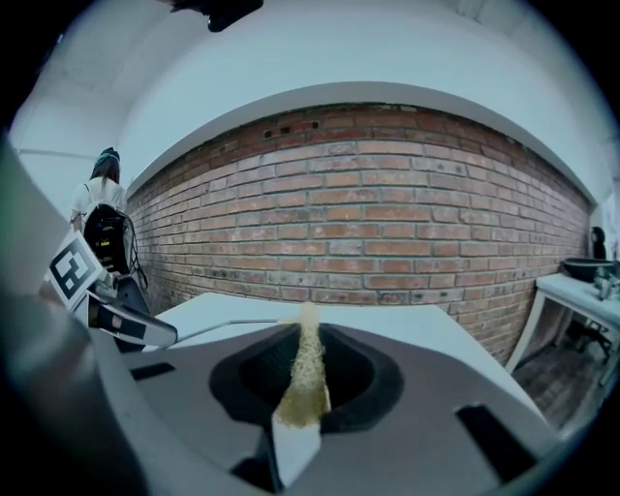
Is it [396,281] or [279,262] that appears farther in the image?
[279,262]

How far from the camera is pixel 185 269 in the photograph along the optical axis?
677mm

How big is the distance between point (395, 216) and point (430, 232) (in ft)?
0.456

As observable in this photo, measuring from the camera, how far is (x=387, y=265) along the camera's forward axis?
18.05 inches

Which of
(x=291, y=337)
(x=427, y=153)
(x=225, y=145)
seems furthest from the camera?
(x=225, y=145)

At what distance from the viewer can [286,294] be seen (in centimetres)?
55.0

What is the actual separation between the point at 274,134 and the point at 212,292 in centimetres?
77.6

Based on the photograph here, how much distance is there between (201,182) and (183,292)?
649 mm

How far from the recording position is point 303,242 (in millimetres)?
512

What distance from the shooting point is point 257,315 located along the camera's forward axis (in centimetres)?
37.4

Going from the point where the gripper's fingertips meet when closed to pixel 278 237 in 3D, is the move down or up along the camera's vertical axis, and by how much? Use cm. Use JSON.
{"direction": "up", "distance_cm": 9.6}

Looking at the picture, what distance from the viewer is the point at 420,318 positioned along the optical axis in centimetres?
30.0

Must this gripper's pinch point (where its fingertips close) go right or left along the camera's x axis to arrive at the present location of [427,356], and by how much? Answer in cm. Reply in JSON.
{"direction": "right", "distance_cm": 6.1}

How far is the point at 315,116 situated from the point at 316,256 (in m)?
0.534

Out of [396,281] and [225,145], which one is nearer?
[396,281]

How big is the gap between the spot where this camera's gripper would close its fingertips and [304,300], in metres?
0.453

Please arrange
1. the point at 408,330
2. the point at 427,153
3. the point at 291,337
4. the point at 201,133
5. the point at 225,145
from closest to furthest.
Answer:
the point at 291,337
the point at 408,330
the point at 427,153
the point at 201,133
the point at 225,145

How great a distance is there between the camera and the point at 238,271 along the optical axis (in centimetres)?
58.7

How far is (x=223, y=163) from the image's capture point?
0.550 metres

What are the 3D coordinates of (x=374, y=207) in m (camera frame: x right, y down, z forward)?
(0.207, -0.137, 0.448)

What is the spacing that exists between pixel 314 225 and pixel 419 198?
374mm

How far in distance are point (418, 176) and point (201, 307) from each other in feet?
2.750

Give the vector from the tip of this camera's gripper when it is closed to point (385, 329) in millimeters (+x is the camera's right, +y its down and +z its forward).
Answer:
(173, 129, 180)

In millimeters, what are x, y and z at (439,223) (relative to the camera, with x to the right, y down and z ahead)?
(438, -90, 403)

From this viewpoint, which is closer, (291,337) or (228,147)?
(291,337)

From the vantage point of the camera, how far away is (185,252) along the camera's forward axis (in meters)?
0.661

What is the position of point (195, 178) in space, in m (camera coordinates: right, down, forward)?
(-0.600, -0.366, 0.597)
